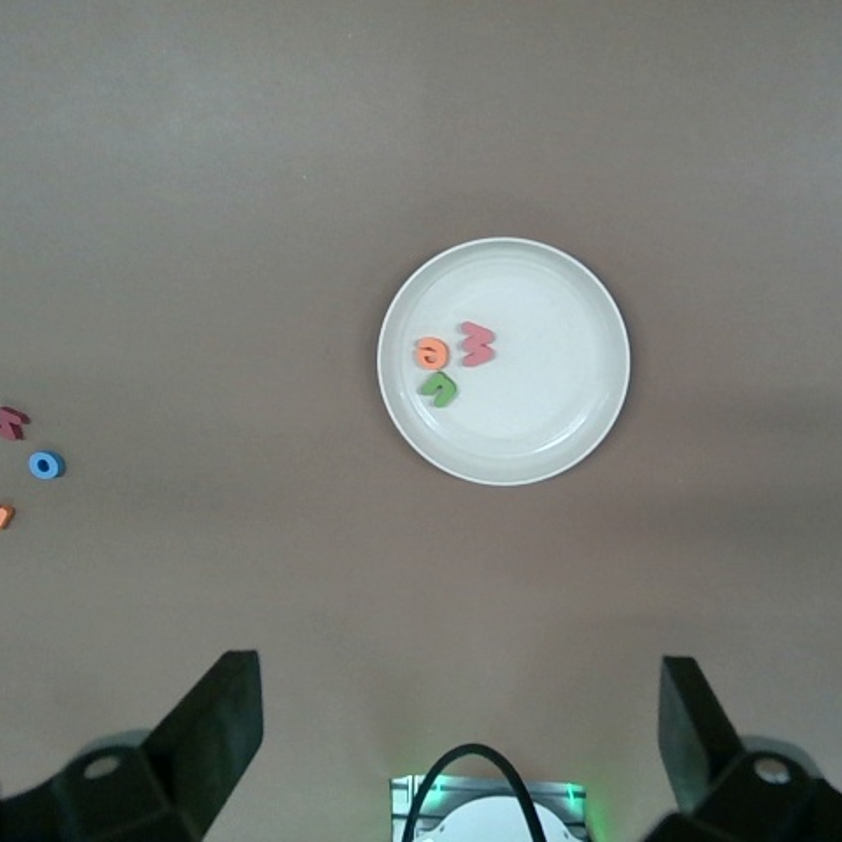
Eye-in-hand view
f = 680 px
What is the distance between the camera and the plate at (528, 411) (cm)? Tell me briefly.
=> The camera is separated from the plate at (528, 411) by 56.6 centimeters.
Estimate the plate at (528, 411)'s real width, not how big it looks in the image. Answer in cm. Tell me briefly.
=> Edge to edge, the plate at (528, 411) spans 19.8 centimeters.
